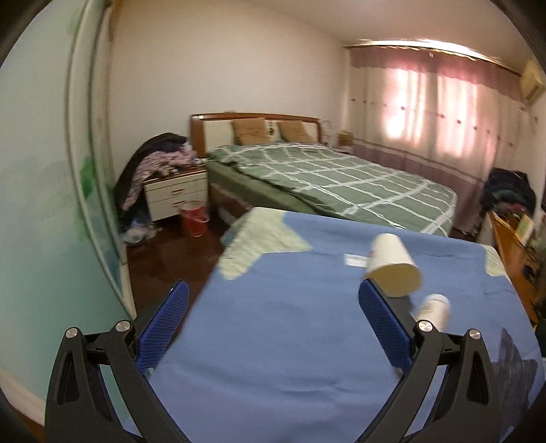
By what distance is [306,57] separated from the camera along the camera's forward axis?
7.743 ft

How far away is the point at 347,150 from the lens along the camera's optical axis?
10.836 feet

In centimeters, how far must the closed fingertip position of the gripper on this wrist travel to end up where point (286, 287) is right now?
14.5

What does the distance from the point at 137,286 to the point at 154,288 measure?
0.15 m

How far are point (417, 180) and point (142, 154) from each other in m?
2.65

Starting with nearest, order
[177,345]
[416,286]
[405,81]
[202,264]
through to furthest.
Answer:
[177,345] → [416,286] → [202,264] → [405,81]

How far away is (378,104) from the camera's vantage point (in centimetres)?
262.9

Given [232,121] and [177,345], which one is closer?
[177,345]

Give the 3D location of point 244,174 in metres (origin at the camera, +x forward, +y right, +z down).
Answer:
(1.583, -0.203, -0.387)

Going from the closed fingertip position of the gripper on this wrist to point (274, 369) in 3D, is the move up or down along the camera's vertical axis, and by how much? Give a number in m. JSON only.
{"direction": "down", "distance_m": 0.102}

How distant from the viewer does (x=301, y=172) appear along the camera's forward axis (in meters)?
1.55

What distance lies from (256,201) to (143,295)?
1006 mm

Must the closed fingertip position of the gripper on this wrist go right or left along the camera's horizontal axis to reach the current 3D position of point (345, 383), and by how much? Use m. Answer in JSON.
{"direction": "right", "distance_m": 0.070}

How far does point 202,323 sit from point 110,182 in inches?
77.65

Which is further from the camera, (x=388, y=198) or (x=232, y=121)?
(x=232, y=121)

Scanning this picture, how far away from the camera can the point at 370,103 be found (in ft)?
8.95

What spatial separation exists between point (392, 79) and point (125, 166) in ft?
12.47

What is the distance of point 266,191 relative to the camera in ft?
4.32

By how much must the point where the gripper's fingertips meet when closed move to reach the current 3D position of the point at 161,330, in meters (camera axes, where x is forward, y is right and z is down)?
(-0.055, -0.048, 0.012)

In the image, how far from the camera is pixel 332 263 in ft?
1.01

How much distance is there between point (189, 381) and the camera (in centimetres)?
14.3

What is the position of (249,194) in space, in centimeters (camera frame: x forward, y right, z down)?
(142.0, -14.5, -20.7)

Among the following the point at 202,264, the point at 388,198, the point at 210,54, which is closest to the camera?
the point at 388,198

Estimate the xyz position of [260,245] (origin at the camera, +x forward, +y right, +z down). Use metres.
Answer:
(0.345, -0.016, 0.033)

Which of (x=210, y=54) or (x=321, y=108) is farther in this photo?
(x=321, y=108)

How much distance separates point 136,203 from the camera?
1.63 meters

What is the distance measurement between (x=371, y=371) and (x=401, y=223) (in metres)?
0.89
